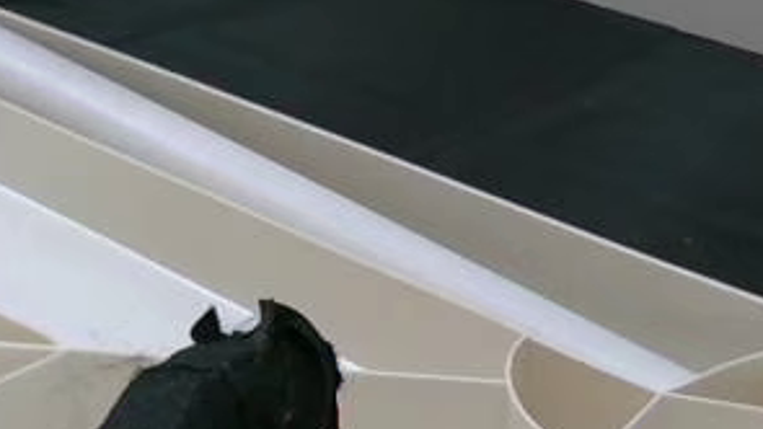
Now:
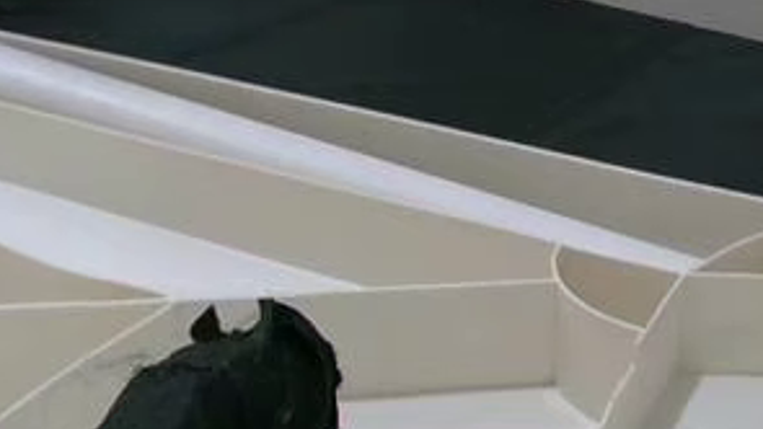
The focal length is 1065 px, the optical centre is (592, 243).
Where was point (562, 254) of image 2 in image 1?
moved
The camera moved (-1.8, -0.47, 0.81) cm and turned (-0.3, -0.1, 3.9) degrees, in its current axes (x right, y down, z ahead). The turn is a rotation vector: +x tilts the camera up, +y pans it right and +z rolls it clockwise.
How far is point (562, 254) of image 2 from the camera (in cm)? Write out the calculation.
In image 1: it moved, so can't triangulate
Depth by eye ≈ 33.0 cm
